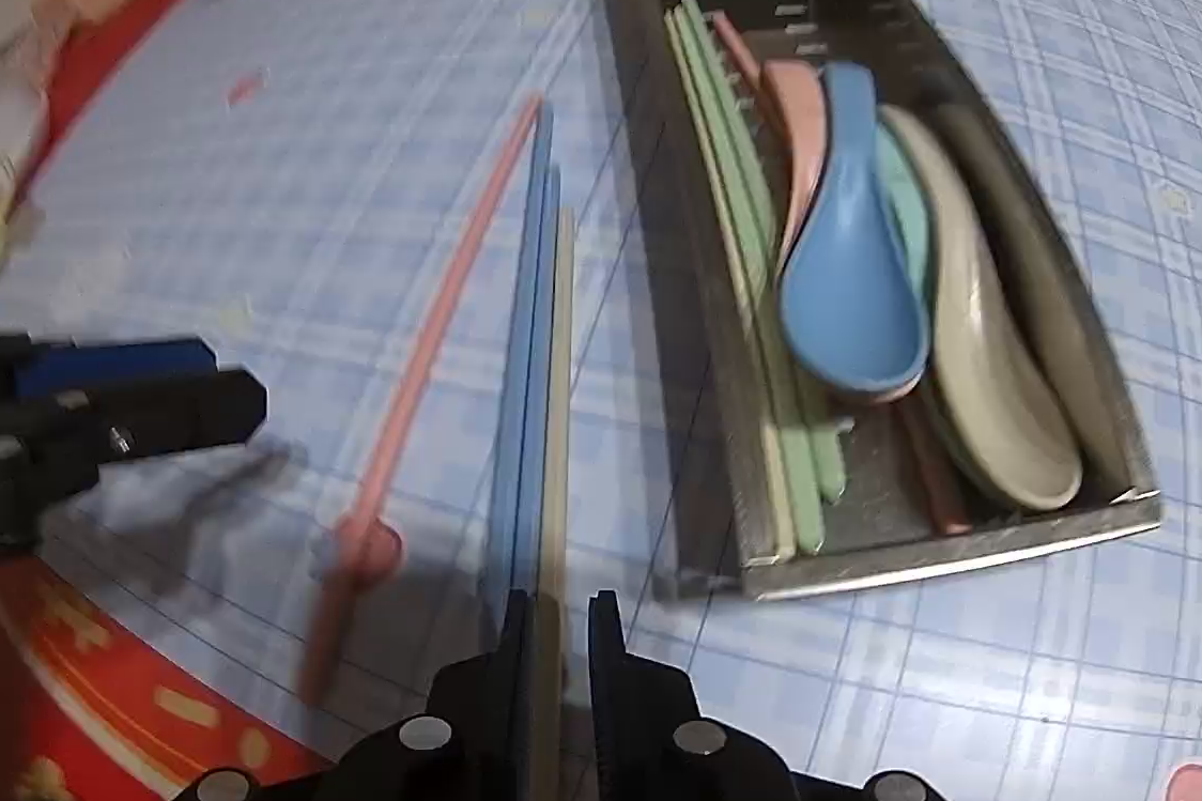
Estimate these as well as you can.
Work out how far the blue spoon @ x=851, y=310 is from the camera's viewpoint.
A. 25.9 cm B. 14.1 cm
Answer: B
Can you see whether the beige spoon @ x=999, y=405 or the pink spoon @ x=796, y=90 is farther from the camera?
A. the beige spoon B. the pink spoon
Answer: B
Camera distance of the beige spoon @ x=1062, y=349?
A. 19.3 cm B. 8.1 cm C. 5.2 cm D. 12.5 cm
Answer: D
